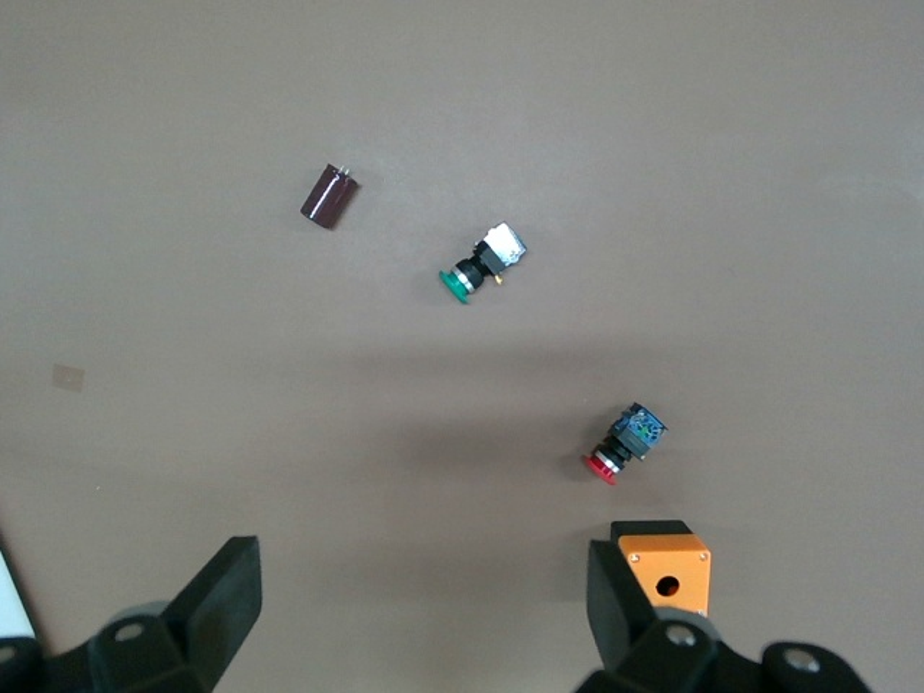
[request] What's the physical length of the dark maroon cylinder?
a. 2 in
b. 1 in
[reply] a.
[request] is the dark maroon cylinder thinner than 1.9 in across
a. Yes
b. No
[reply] a.
